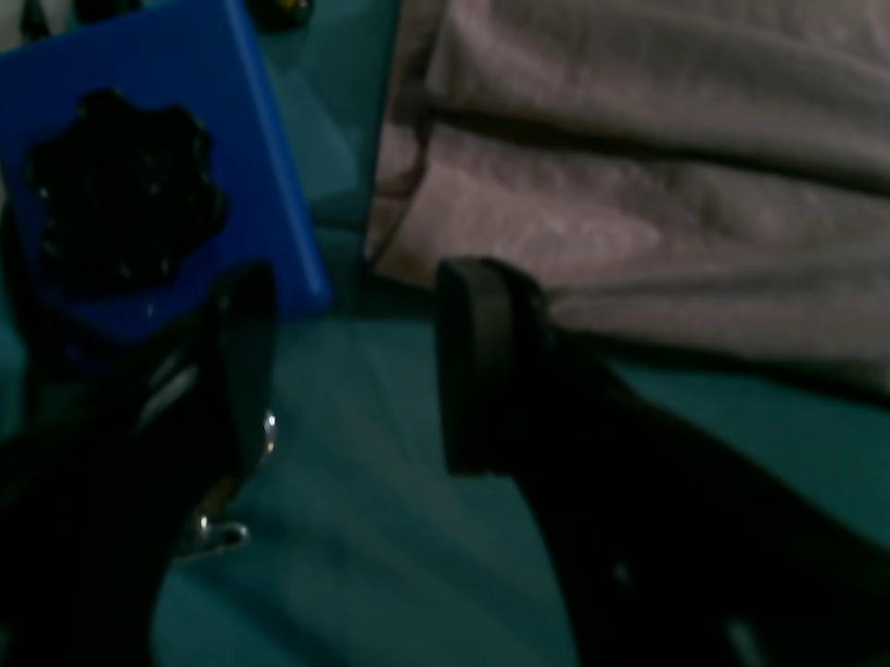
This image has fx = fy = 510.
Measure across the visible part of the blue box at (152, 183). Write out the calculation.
Actual span ≈ 10.0 cm
Endpoints: (17, 224), (286, 144)
Apparent span = √((286 - 17)² + (224 - 144)²) = 281 px
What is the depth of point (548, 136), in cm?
20.4
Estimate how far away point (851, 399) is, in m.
0.184
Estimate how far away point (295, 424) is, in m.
0.204
